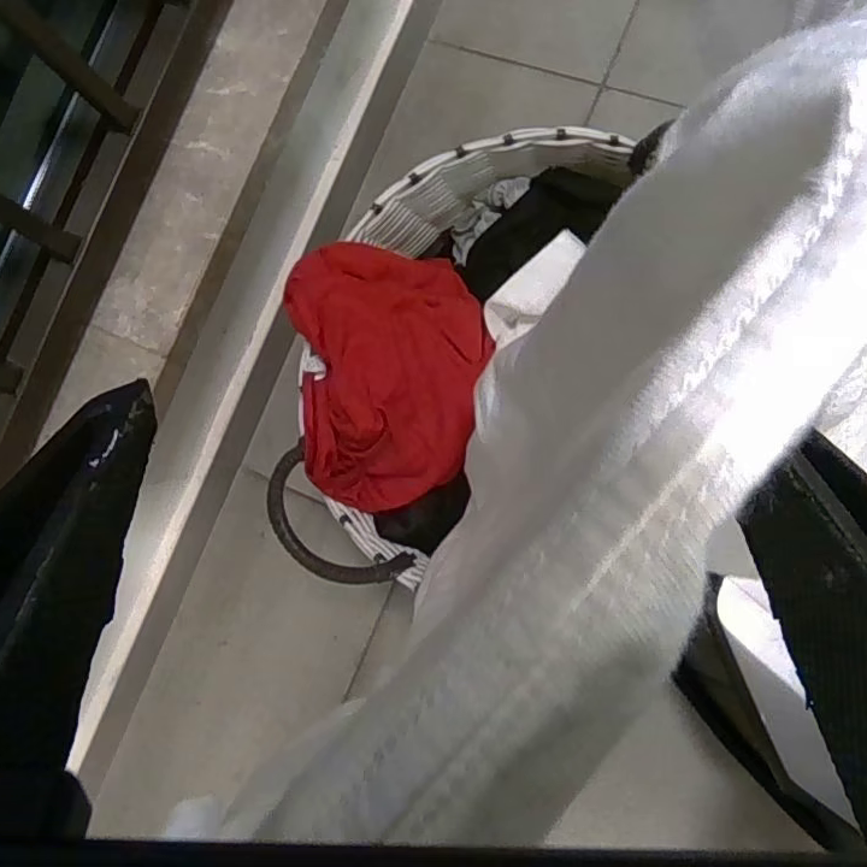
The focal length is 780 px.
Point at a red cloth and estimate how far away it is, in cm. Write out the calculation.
Pixel: (383, 308)
Edge pixels: (379, 249), (411, 501)
Span in the image = sqrt((411 - 379)**2 + (501 - 249)**2) = 254 px
True span ~ 19.5 cm
Distance = focal length * true span / span in the image = 780 * 19.5 / 254 = 59.9 cm
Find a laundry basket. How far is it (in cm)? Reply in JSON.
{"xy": [425, 200], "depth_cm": 65.1}
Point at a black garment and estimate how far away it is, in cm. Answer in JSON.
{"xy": [414, 525], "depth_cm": 62.5}
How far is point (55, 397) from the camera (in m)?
0.75
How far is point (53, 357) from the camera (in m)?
0.73
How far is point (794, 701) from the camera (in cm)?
56.6
